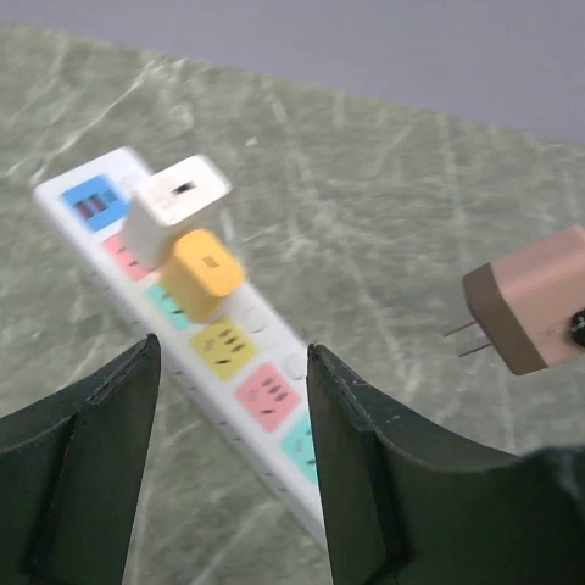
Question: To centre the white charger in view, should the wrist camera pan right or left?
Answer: left

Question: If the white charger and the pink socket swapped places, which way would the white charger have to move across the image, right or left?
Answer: right

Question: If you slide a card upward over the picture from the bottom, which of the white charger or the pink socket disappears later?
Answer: the white charger

